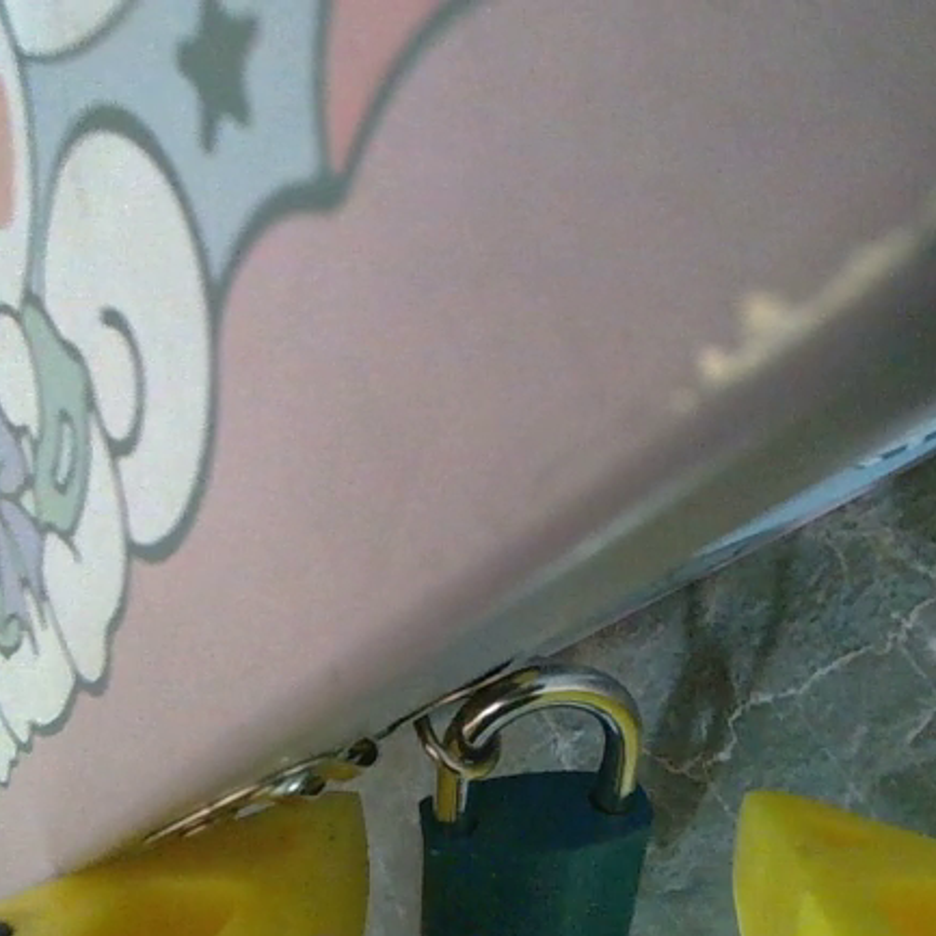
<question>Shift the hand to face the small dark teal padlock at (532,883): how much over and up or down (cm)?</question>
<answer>0.2 centimeters to the left, 0.6 centimeters down</answer>
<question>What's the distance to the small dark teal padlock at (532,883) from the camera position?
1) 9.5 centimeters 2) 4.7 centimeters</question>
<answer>1) 9.5 centimeters</answer>
